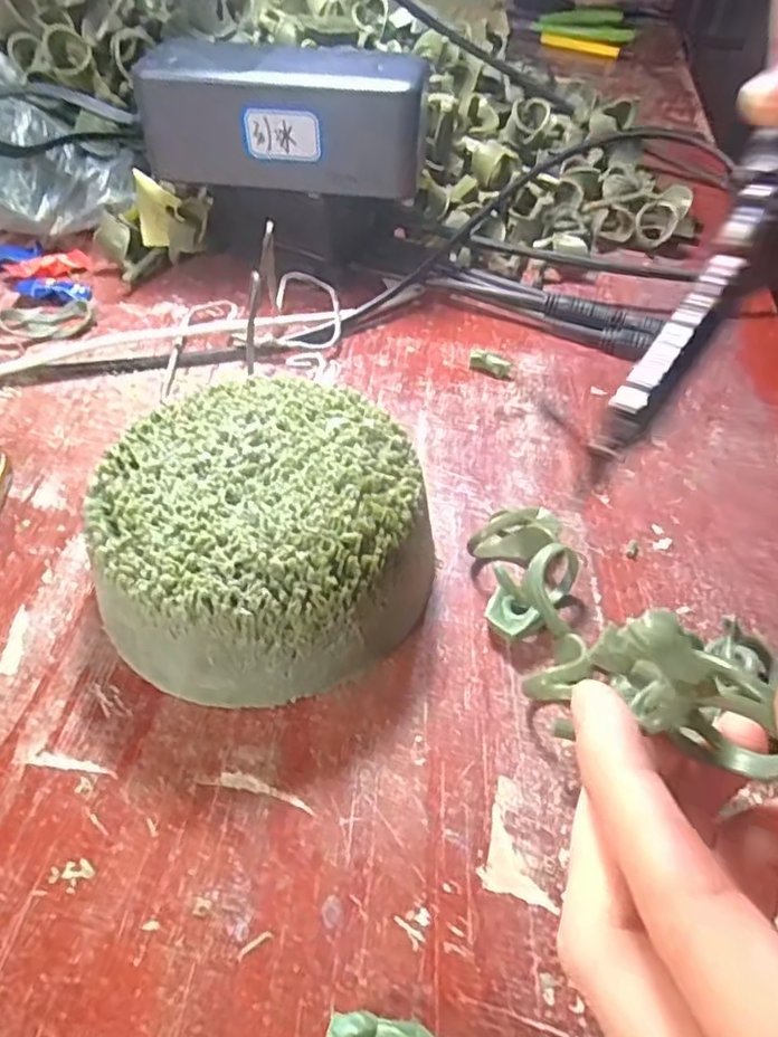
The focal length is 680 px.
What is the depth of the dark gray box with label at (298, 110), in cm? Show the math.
Edges: (135, 103), (424, 123)
Real span ≈ 13.7 cm
Apparent span = √((424 − 135)² + (123 − 103)²) = 290 px
Distance from the camera = focal length × real span / apparent span = 680 × 13.7 / 290 = 32.1 cm
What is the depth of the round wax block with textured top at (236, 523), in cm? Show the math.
Edges: (86, 543), (434, 543)
Real span ≈ 11.1 cm
Apparent span = 434 − 86 = 348 px
Distance from the camera = focal length × real span / apparent span = 680 × 11.1 / 348 = 21.7 cm
